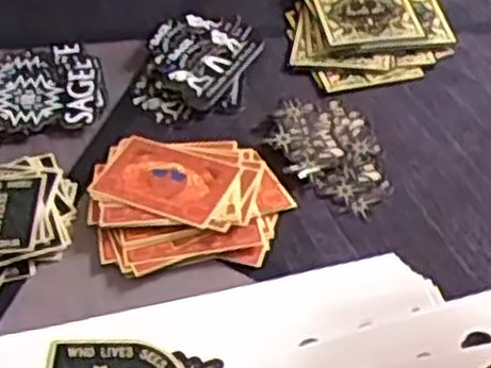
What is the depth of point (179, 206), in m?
0.481
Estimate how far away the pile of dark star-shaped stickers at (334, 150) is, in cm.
50.6
